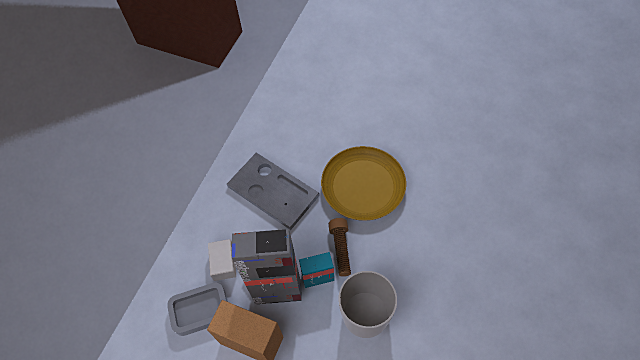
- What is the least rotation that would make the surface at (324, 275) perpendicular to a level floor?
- About 0 degrees
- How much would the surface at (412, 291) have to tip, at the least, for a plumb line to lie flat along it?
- About 90 degrees
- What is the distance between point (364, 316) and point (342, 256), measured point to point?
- About 4 inches
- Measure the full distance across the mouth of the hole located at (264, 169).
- About 1 inch
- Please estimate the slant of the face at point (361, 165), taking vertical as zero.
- About 89 degrees
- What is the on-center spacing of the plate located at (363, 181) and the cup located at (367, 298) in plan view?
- About 9 inches
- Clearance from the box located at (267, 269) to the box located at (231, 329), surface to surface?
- About 1 inch
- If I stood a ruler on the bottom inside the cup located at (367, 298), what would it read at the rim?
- About 3 inches
